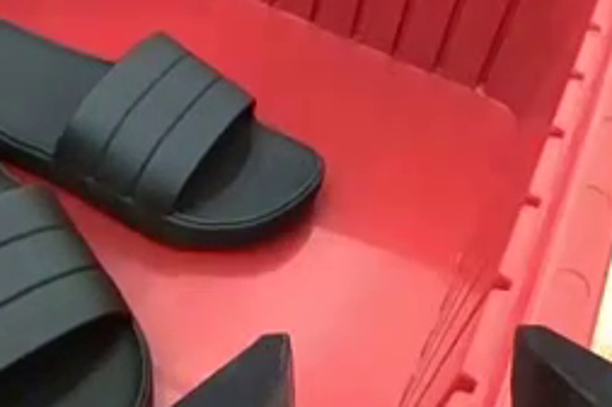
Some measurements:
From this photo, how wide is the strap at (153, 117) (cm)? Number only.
8.7

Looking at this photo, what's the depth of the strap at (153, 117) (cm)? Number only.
40.2

